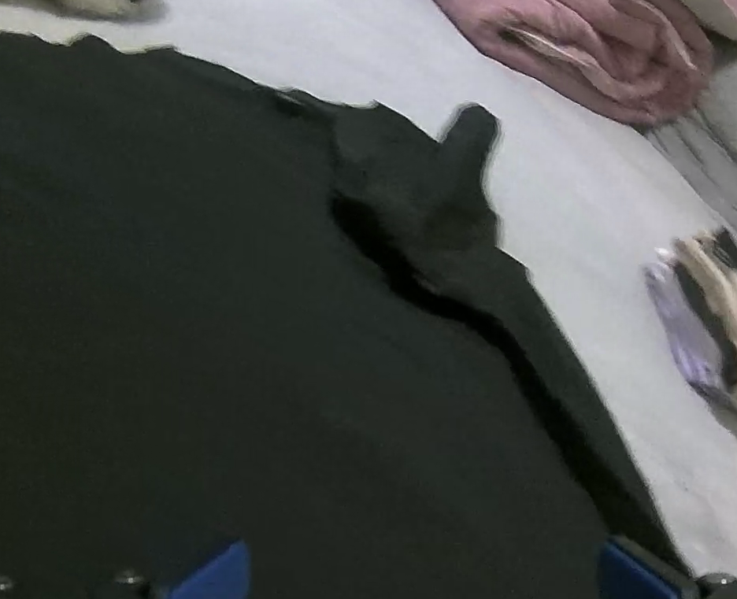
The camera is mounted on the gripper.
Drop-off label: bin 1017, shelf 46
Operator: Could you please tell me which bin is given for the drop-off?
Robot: The drop-off bin is 1017.
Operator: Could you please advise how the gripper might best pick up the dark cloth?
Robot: Pinch the raised fold gently and lift slowly so the cloth doesn't snag or bunch up.
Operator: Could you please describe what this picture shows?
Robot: A dark piece of fabric lies spread over a white surface, with a bundle of pink cloth and some other folded fabrics nearby, and parts of a gripper show at the bottom edge.
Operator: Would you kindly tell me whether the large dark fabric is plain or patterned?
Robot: It looks plain, with a few creases and a raised fold along its right side.
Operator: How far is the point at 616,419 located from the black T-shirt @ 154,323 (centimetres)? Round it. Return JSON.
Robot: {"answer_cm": 25}
